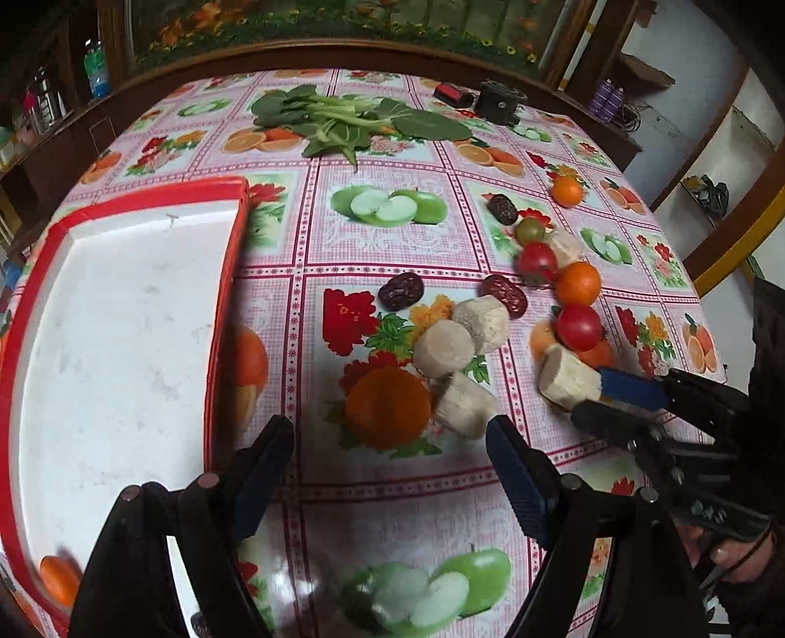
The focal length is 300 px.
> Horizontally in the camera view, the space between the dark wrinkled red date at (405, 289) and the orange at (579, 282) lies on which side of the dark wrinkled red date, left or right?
Right.
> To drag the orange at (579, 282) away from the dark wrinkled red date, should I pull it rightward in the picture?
Yes.
